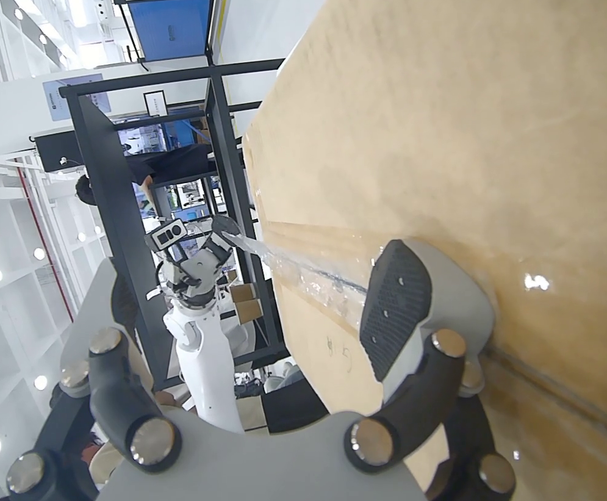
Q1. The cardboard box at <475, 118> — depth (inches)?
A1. 3.1 in

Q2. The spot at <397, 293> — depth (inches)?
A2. 3.7 in

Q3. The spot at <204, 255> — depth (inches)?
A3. 17.4 in

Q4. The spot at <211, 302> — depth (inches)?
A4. 19.7 in

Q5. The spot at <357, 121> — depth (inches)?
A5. 4.9 in

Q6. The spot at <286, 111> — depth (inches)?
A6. 7.3 in

